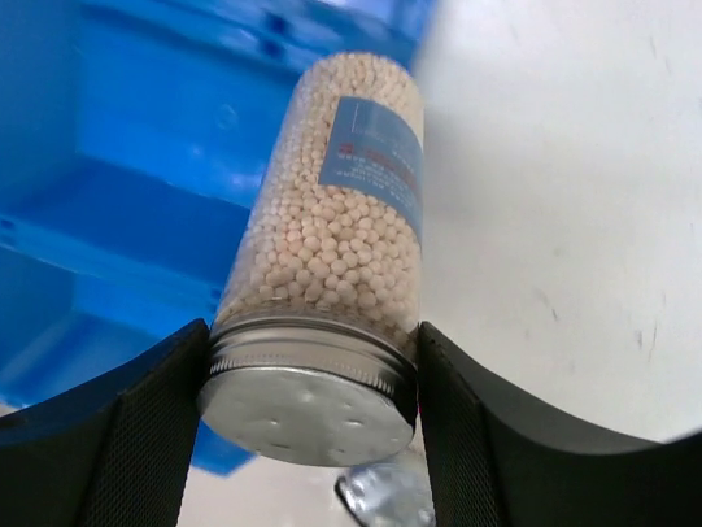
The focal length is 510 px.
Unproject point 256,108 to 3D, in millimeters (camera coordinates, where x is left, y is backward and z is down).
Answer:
(66, -353, -108)

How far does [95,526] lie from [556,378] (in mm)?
420

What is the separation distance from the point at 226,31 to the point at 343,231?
0.14 m

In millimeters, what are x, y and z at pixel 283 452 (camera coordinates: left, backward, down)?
(19, -141, 53)

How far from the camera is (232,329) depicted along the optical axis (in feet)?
0.41

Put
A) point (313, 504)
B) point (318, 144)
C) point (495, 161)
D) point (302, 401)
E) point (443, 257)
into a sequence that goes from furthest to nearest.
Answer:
point (313, 504) > point (443, 257) > point (495, 161) > point (318, 144) > point (302, 401)

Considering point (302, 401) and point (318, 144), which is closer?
point (302, 401)

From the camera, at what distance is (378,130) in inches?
7.13

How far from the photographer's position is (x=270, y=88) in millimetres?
346

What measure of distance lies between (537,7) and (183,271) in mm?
264

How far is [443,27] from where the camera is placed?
321 mm

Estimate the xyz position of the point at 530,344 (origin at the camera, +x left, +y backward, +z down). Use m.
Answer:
(-0.147, -0.420, 0.067)

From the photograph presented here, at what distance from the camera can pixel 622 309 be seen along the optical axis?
0.40m

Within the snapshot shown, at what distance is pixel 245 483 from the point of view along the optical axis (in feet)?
1.76

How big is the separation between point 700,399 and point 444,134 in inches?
12.23

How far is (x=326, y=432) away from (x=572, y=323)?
1.086ft

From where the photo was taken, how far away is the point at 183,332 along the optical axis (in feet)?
0.43

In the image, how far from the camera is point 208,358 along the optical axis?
127mm

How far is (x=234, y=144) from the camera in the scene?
0.37 m

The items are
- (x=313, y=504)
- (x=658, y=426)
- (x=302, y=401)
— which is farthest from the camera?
(x=313, y=504)

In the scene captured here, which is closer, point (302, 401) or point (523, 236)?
point (302, 401)

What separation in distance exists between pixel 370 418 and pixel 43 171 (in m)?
0.32

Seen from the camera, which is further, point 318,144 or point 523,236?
point 523,236
